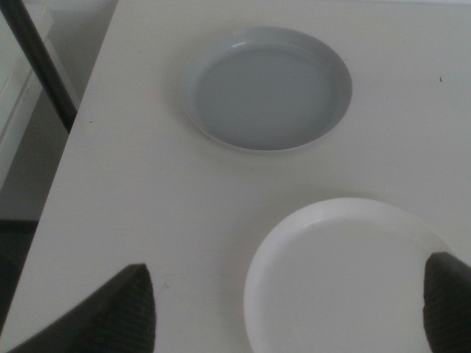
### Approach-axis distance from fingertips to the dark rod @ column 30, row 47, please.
13.1in

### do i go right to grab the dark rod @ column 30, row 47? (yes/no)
no

